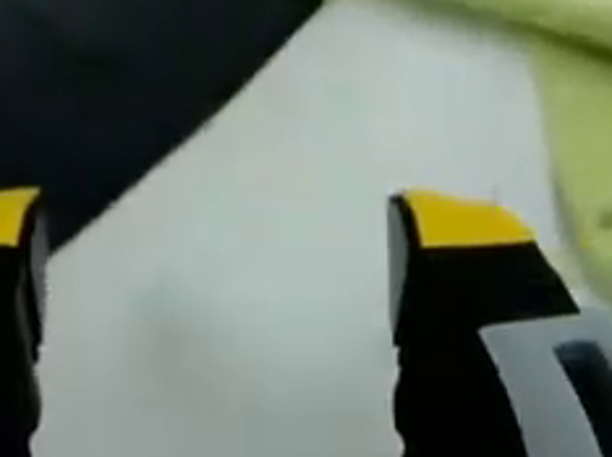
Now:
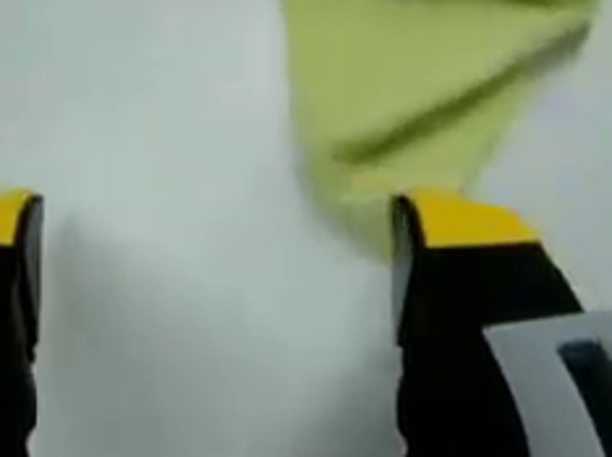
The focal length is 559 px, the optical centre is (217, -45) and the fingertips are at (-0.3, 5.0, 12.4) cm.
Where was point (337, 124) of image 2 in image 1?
[587, 201]
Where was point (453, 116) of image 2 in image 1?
out of view
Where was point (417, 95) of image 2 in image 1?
out of view
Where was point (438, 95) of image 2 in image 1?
out of view
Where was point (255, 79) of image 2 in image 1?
[522, 162]
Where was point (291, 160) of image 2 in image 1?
[553, 233]
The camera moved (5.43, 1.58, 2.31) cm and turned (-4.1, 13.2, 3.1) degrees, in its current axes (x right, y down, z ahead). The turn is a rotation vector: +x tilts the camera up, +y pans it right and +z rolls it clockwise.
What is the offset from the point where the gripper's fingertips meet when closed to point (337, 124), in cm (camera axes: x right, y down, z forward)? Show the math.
In image 1: (587, 201)
Lens distortion: too large to triangulate
Depth by eye ≈ 14.3 cm
Right of the camera ≈ 3.2 cm
Down from the camera ≈ 4.5 cm
From the fingertips = (right, down, depth) − fingertips = (3.2, 4.5, 14.3) − (-0.3, 5.0, 12.4) = (3.5, -0.5, 1.9) cm
Between the fingers? no
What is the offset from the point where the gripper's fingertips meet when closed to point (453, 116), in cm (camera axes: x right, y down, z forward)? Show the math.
In image 1: out of view, so can't triangulate
Depth by eye ≈ 14.2 cm
Right of the camera ≈ 6.6 cm
Down from the camera ≈ 4.5 cm
From the fingertips = (right, down, depth) − fingertips = (6.6, 4.5, 14.2) − (-0.3, 5.0, 12.4) = (6.9, -0.5, 1.8) cm
Between the fingers? no
